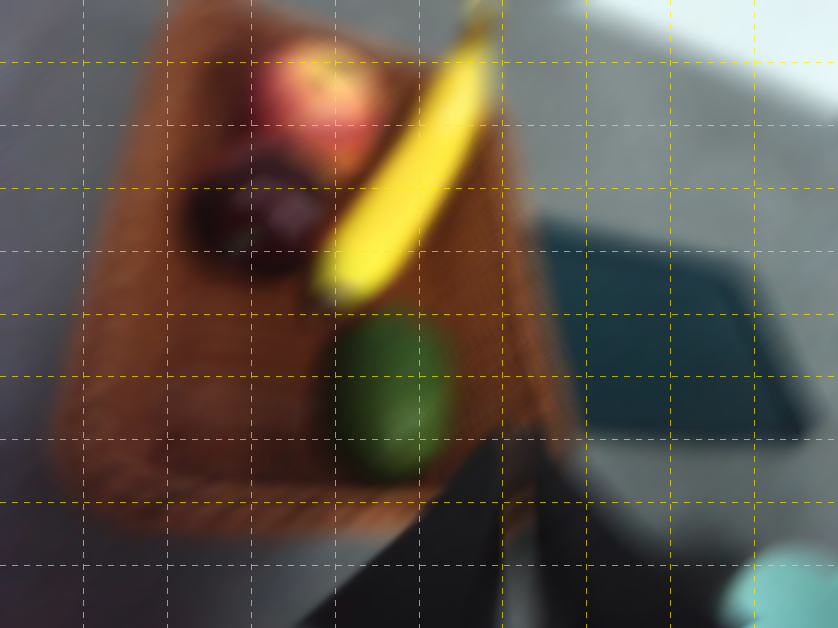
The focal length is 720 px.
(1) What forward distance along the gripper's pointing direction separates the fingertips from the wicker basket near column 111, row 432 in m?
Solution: 0.104
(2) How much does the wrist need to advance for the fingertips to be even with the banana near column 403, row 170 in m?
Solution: 0.277
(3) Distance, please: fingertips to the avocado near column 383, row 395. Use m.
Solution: 0.183
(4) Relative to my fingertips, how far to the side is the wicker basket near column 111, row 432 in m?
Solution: 0.138 to the left
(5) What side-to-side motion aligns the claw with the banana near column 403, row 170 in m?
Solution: 0.062 to the left
